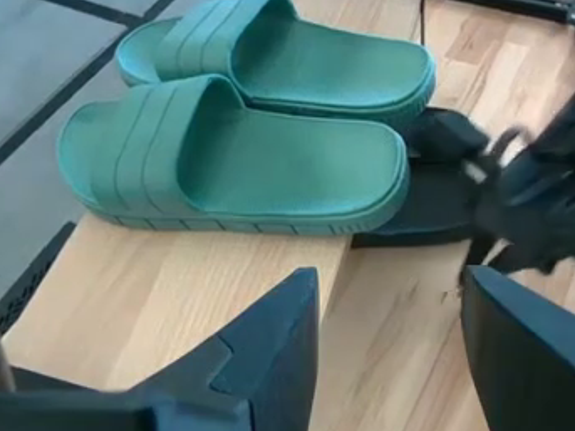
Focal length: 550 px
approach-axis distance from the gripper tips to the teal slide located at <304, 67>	0.337 m.
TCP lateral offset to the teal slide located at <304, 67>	0.043 m to the left.
